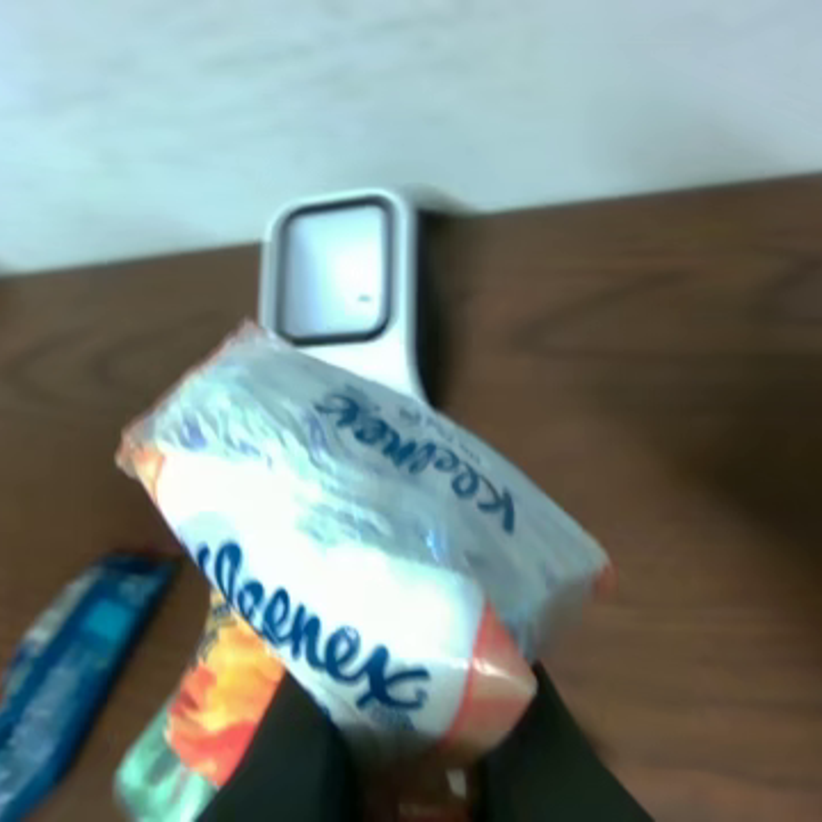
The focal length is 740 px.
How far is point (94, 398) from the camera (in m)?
0.515
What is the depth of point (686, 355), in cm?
39.8
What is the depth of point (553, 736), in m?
0.064
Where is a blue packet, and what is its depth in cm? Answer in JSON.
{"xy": [1, 775], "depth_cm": 36.4}
